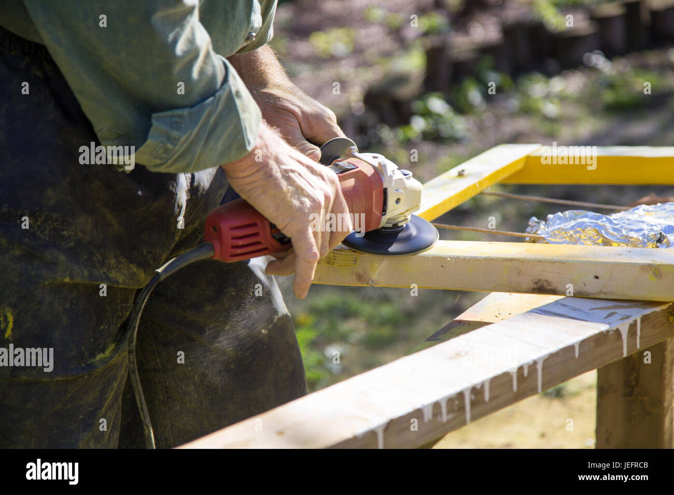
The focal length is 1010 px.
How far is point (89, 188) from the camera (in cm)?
107.8
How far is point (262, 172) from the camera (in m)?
1.06
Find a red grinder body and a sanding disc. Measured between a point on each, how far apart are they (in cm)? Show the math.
Red grinder body: at (267, 238), depth: about 112.3 cm
Sanding disc: at (396, 239), depth: about 126.8 cm
Difference in the image plane: about 15.2 cm
Depth difference = 126.8 - 112.3 = 14.5 cm
Distance = sqrt(difference in the image plane^2 + depth difference^2) = sqrt(15.2^2 + 14.5^2) = 21.0 cm
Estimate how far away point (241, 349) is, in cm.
130.0
